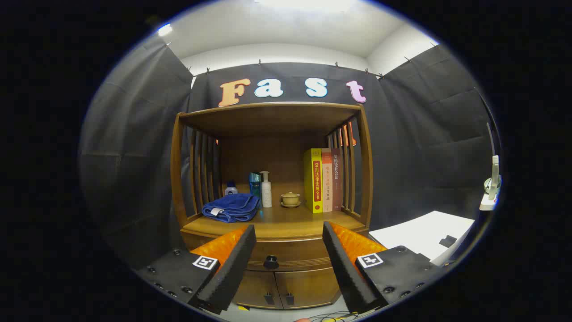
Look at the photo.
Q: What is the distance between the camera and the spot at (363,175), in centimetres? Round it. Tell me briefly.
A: The spot at (363,175) has a depth from the camera of 38 cm.
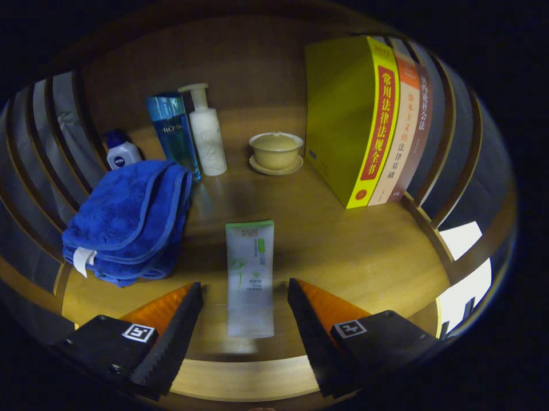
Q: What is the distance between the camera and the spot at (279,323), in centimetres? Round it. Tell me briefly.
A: The spot at (279,323) has a depth from the camera of 14 cm.
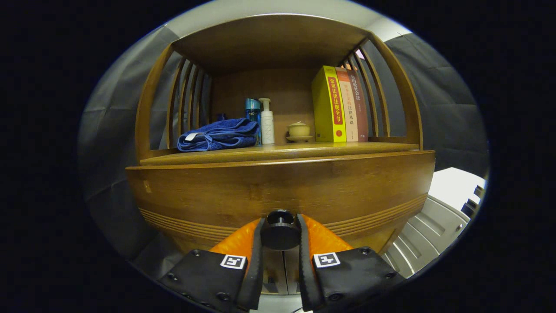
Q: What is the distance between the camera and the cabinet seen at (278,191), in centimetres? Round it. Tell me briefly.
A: The cabinet seen at (278,191) has a depth from the camera of 16 cm.
